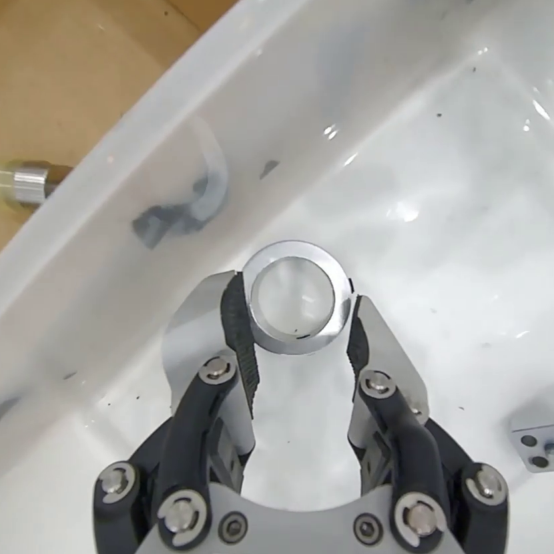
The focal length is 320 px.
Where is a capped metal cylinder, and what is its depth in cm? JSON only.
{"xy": [11, 181], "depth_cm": 15.4}
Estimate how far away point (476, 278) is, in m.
0.14
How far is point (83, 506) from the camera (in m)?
0.16
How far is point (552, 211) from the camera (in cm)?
14.0
